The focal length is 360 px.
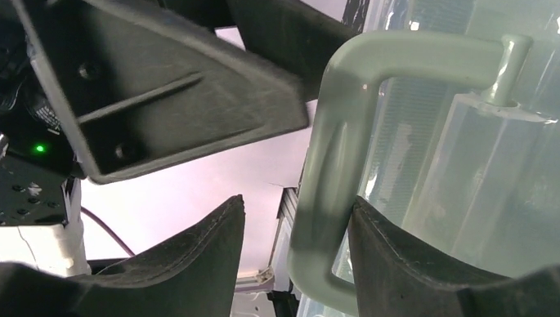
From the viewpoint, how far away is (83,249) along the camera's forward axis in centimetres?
32.9

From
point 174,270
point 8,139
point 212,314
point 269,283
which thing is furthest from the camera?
point 269,283

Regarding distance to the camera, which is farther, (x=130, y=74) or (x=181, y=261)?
(x=130, y=74)

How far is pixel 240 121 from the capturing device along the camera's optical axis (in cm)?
10.4

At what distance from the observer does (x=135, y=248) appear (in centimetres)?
83.9

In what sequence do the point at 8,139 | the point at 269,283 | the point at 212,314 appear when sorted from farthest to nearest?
the point at 269,283 → the point at 8,139 → the point at 212,314

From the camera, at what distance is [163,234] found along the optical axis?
0.84 metres

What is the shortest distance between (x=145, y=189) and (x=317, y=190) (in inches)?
28.03

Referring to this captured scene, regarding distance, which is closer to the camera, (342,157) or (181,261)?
(181,261)

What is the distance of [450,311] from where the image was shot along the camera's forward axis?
0.160 ft

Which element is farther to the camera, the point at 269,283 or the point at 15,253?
the point at 269,283

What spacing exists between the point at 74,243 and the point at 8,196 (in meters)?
0.08

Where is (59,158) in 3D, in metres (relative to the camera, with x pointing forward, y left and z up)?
(0.232, 0.141, 0.000)

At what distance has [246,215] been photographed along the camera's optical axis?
88.7 centimetres

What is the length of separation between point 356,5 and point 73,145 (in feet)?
1.86

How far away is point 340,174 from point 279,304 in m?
0.51

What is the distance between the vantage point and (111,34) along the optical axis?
0.11 meters

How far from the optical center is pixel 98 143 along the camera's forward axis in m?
0.12

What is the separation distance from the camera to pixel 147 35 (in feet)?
0.35

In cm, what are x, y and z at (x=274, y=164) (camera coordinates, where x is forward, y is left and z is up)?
(81.5, 1.2, -1.4)

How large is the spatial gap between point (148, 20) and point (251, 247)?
2.915ft

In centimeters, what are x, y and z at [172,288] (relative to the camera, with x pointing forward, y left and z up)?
(6.6, 1.9, -2.4)
